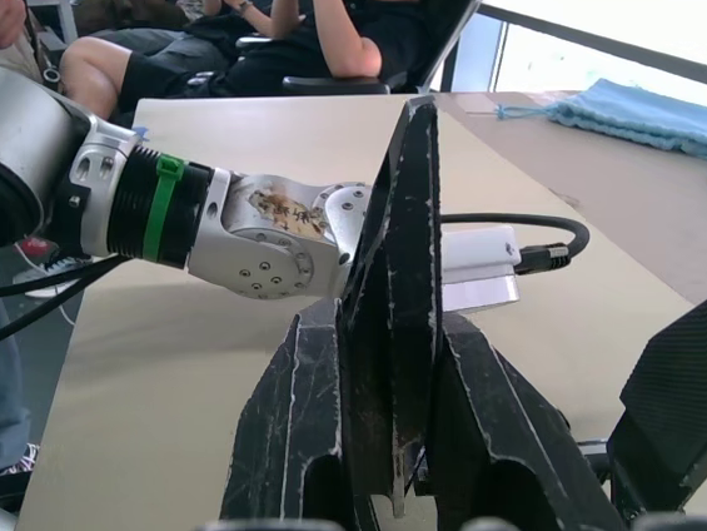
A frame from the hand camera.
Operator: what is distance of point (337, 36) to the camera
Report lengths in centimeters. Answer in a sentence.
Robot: The depth is 105.4 cm.
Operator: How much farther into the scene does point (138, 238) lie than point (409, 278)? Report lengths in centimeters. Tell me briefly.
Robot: About 16.6 cm further away.
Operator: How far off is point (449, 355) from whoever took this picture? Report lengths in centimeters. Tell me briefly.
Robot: Around 7.3 cm.
